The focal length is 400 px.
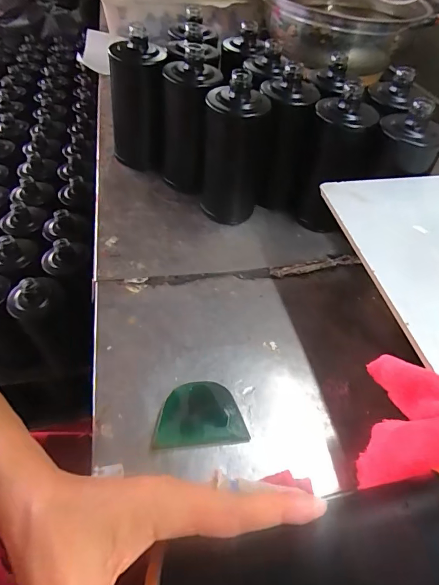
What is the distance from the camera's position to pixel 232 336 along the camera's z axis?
43.8cm

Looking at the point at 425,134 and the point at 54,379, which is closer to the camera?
the point at 425,134

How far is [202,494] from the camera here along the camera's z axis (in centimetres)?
21.4

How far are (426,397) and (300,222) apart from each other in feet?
1.139

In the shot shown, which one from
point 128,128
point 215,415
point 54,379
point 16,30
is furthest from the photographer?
point 16,30

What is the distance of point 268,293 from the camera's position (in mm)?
489

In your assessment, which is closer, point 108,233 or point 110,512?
point 110,512

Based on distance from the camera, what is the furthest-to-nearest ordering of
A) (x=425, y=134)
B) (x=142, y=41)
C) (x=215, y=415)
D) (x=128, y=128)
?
(x=128, y=128) → (x=142, y=41) → (x=425, y=134) → (x=215, y=415)

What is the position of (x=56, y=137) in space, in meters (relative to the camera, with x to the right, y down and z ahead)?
(-0.385, -0.368, 0.943)

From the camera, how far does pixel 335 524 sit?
0.215m

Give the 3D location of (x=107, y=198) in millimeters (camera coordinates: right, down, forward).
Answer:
(-157, -134, 566)

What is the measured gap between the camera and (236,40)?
1.889 feet

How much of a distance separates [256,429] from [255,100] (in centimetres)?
36.2

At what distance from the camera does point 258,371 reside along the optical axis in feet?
1.357

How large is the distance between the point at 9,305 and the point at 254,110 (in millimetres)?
471

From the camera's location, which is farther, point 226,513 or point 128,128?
point 128,128

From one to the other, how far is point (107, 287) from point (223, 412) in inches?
7.83

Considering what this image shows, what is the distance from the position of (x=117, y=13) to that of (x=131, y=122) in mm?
403

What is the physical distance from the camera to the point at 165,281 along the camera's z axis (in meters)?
0.486

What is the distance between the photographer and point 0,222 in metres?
0.754

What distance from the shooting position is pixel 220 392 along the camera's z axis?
1.271ft

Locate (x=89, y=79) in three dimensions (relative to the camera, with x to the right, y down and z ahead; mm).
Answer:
(-367, -605, 1107)

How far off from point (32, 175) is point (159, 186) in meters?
0.377
